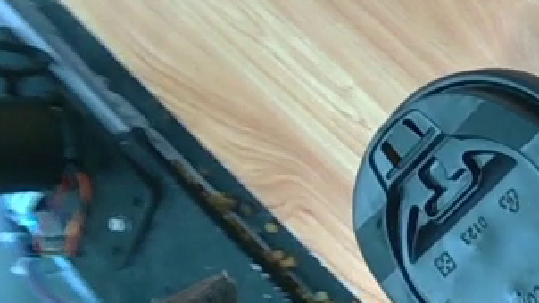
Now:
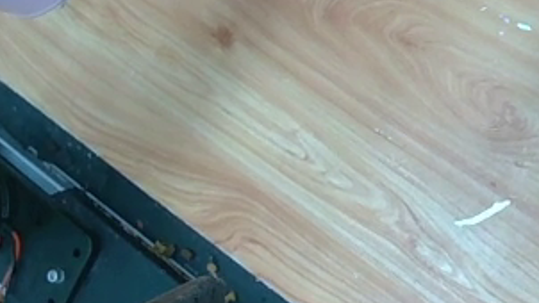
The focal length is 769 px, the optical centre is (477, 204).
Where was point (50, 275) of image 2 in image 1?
[112, 223]
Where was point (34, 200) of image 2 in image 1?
[97, 141]
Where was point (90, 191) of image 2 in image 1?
[154, 129]
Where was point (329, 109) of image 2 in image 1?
[385, 65]
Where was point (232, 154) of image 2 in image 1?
[284, 108]
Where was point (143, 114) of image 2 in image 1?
[194, 54]
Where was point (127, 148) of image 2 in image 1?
[181, 91]
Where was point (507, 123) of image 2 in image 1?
out of view
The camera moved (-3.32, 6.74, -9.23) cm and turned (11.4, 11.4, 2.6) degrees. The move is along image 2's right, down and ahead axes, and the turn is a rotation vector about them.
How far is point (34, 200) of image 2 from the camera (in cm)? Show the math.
In image 1: (97, 141)
Lens distortion: small
Without the rotation = (97, 141) rotated by (-11.4, -11.4, -2.6) degrees = (-120, 321)
Shift in x = -120 − 34 = -154 px
Pixels from centre = -120 − 477 = -597 px
Depth = (focal length × move right − pixels from centre × move ahead) / shift = (769 × (-3.32) − (-597) × (-9.23)) / (-154) = (-2553.08 − 5510.31) / (-154) = -8063.39 / (-154) = 52.4 cm
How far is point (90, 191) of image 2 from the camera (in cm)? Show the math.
In image 1: (154, 129)
Lens distortion: small
Without the rotation = (154, 129) rotated by (-11.4, -11.4, -2.6) degrees = (-47, 303)
Shift in x = -47 − 90 = -137 px
Pixels from centre = -47 − 477 = -524 px
Depth = (focal length × move right − pixels from centre × move ahead) / shift = (769 × (-3.32) − (-524) × (-9.23)) / (-137) = (-2553.08 − 4836.52) / (-137) = -7389.6 / (-137) = 53.9 cm
